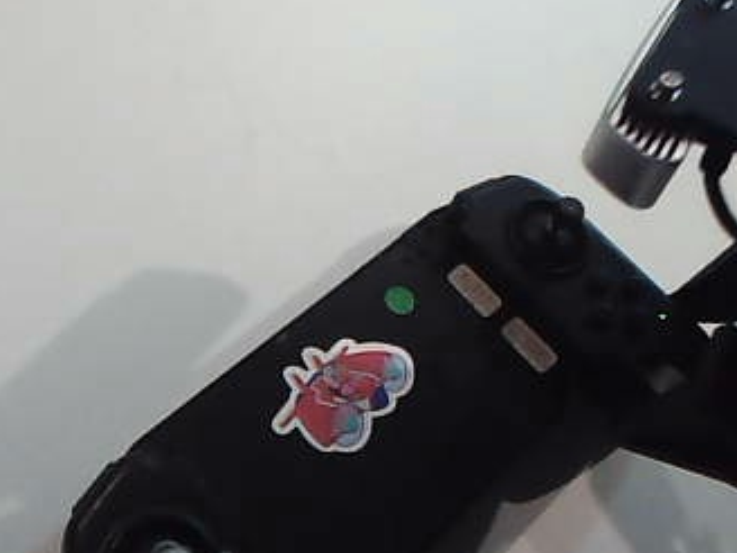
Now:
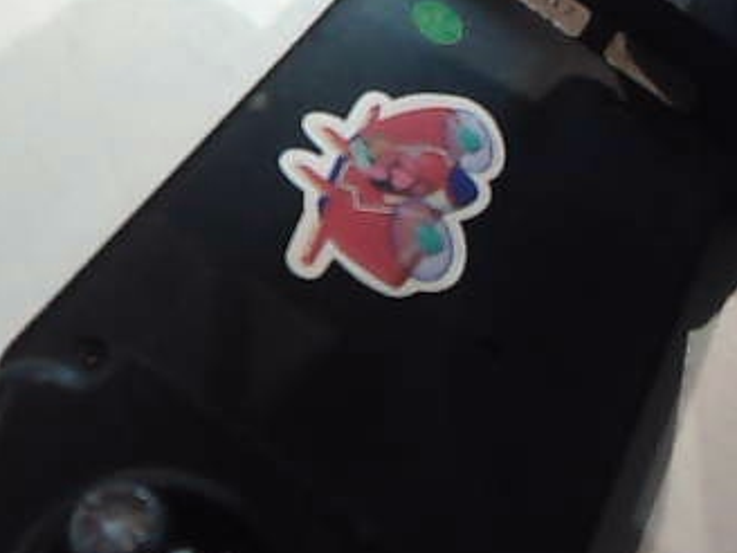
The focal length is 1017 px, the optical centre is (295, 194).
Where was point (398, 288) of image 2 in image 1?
[326, 448]
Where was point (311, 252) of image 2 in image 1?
[285, 421]
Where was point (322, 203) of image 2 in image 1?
[299, 396]
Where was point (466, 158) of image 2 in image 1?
[388, 383]
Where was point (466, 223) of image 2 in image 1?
[375, 419]
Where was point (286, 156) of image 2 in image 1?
[288, 369]
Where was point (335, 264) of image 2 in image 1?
[296, 429]
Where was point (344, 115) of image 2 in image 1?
[326, 350]
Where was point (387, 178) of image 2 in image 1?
[339, 388]
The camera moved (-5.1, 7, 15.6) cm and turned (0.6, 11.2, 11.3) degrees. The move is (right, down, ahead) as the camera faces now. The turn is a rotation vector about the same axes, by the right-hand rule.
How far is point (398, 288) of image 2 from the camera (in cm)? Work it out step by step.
Same point in image 1: (326, 448)
Lens distortion: small
Corrected for the turn = (326, 448) rotated by (-0.6, -11.2, -11.3) degrees = (178, 470)
Disparity in x = 178 - 398 = -220 px
Pixels from centre = 178 - 295 = -117 px
Depth = (focal length · move right - pixels from centre · move ahead) / disparity = (1017 · (-5.1) - (-117) · 15.6) / (-220) = (-5186.7 - (-1825.2)) / (-220) = -3361.5 / (-220) = 15.3 cm
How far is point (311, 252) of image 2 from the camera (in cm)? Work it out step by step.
Same point in image 1: (285, 421)
Lens distortion: small
Corrected for the turn = (285, 421) rotated by (-0.6, -11.2, -11.3) degrees = (131, 453)
Disparity in y = 453 - 252 = 201 px
Pixels from centre = 453 - 194 = 259 px
Depth = (focal length · move down - pixels from centre · move ahead) / disparity = (1017 · 7 - 259 · 15.6) / 201 = (7119 - 4040.4) / 201 = 3078.6 / 201 = 15.3 cm
